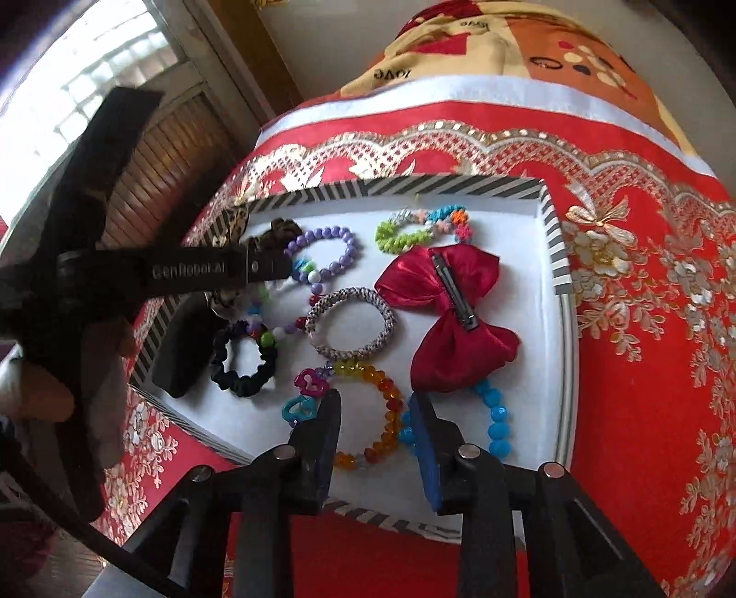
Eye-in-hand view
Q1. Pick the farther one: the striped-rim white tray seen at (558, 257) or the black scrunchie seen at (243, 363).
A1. The black scrunchie.

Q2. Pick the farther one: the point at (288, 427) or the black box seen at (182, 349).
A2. The black box seen at (182, 349).

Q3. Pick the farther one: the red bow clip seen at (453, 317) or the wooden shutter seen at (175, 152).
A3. The wooden shutter.

